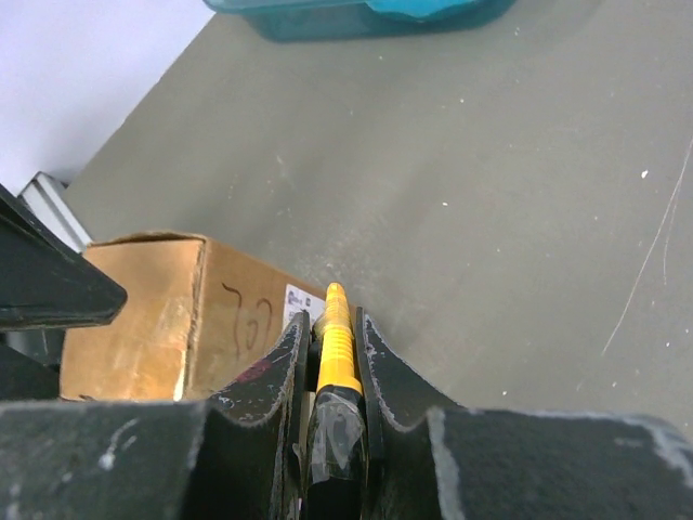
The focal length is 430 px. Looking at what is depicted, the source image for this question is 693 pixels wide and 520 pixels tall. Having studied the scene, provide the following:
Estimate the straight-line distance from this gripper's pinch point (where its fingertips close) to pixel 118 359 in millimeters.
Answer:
95

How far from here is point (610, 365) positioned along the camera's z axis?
0.32 metres

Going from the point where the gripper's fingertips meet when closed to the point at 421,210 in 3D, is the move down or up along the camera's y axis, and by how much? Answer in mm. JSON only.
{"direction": "up", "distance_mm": 69}

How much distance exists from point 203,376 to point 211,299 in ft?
0.10

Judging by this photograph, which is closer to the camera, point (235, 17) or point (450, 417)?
point (450, 417)

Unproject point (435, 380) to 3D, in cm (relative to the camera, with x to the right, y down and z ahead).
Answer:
(7.5, 9.8, 35.6)

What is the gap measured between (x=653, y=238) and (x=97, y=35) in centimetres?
62.7

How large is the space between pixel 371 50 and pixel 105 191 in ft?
1.20

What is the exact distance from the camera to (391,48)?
1.475ft

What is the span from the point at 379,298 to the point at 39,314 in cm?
29.2

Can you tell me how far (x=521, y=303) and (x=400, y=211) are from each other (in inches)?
5.34

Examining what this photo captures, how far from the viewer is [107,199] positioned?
1.723 feet

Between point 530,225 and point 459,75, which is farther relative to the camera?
point 459,75

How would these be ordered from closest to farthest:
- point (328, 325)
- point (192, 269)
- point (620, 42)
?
point (328, 325), point (192, 269), point (620, 42)

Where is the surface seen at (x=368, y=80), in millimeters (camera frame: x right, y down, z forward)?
(24, -194, 449)

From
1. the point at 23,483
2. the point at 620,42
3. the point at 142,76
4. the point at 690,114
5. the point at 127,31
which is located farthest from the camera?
the point at 142,76

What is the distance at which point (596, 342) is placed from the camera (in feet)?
1.07

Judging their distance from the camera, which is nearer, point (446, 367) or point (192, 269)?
point (192, 269)

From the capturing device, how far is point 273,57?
1.631ft

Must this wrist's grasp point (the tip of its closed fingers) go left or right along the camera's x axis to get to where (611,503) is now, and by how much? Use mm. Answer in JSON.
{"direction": "right", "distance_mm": 22}

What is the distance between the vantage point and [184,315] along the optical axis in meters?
0.17

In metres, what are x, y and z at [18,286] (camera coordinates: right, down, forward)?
(-0.094, 0.007, 0.121)

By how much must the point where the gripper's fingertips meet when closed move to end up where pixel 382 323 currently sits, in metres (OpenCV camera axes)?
(0.036, 0.033, 0.232)

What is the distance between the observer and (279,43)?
499mm

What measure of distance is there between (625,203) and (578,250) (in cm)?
5.4

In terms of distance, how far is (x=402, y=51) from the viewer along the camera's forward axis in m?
0.45

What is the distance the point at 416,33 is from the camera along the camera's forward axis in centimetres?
44.4
